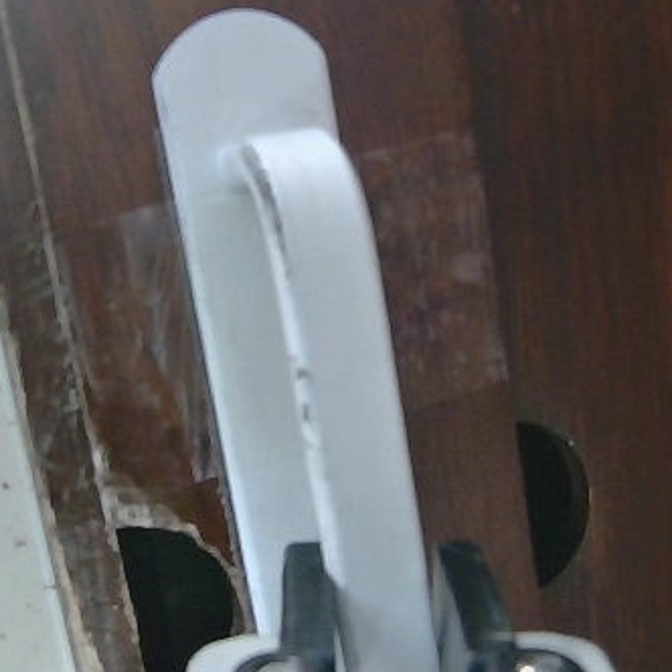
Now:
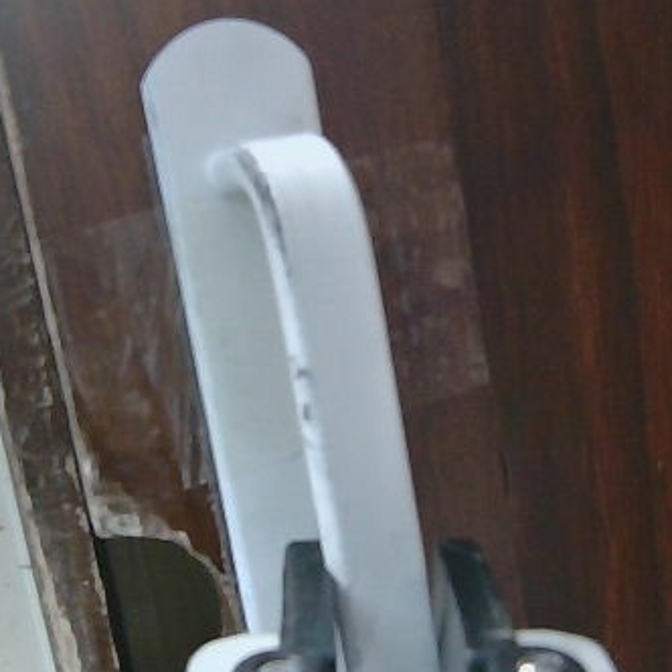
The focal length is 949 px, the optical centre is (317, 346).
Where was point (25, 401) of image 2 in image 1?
[48, 405]
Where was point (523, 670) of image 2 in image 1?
on the gripper
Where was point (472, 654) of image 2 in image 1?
on the gripper
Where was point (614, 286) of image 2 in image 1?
out of view
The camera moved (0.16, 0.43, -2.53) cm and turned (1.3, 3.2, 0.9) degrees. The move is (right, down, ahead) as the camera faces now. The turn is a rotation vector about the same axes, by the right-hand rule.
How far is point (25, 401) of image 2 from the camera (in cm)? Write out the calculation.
In image 1: (48, 405)
Lens distortion: small
Corrected for the turn = (48, 405) rotated by (-1.3, -3.2, -0.9) degrees = (-10, 433)
Shift in x = -10 - 25 = -35 px
Pixels from centre = -10 - 317 = -327 px
Depth = (focal length * move right - pixels from centre * move ahead) / shift = (949 * 0.16 - (-327) * (-2.53)) / (-35) = (151.84 - 827.31) / (-35) = -675.47 / (-35) = 19.3 cm
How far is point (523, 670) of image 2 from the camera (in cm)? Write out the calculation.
In image 1: it moves with the camera, so can't triangulate
Depth by eye: about 10.9 cm
